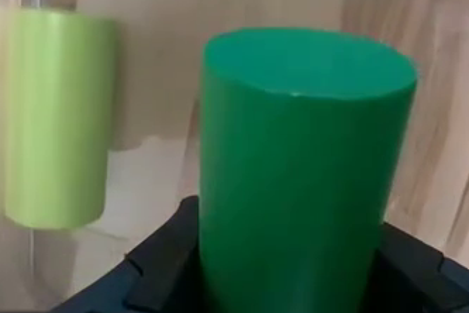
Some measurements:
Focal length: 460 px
1. From this camera angle, which side of the light green cylinder at (58, 117) should you avoid searching to find the dark green cylinder at (297, 196): right or left?
Left.
2. If someone at the camera is told to take the rightmost of the two, which do they pick, the dark green cylinder at (297, 196) or the light green cylinder at (58, 117)?
The dark green cylinder.
3. If a second camera were placed far out along the first camera's view direction, facing back at it, which object would it see as more distant, the dark green cylinder at (297, 196) or the light green cylinder at (58, 117)?
The dark green cylinder.
